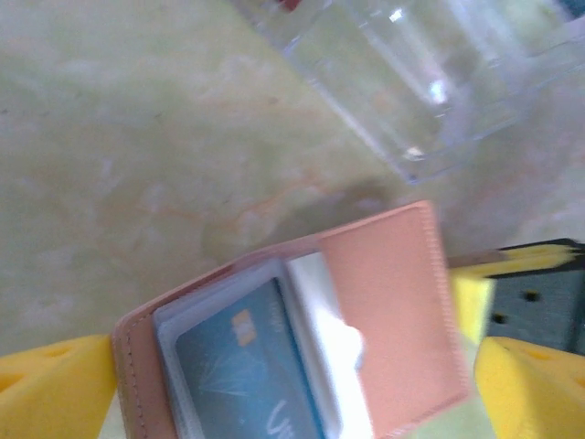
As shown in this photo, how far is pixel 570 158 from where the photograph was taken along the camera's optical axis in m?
0.283

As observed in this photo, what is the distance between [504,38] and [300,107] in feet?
0.611

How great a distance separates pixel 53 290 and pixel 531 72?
331 millimetres

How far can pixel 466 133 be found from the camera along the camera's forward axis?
9.03 inches

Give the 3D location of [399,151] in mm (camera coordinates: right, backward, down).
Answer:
(60, -202, -38)

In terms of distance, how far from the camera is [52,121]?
0.128 meters

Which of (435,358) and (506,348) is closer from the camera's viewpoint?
(506,348)

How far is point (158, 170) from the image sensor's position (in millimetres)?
143

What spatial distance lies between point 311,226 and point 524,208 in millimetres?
172

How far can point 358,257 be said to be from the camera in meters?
0.144

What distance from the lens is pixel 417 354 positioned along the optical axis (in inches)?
5.91

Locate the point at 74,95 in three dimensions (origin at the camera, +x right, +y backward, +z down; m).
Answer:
(-0.081, -0.132, -0.046)

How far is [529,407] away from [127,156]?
14.4 centimetres

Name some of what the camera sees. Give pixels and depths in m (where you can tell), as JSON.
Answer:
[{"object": "blue credit card", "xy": [242, 375]}, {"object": "clear plastic box", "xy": [411, 82]}, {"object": "card holder", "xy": [384, 302], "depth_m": 0.146}]

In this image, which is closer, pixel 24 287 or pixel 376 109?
pixel 24 287

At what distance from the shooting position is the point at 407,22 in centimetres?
21.4

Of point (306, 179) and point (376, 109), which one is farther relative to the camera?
point (376, 109)

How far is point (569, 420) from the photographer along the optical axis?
0.063 metres
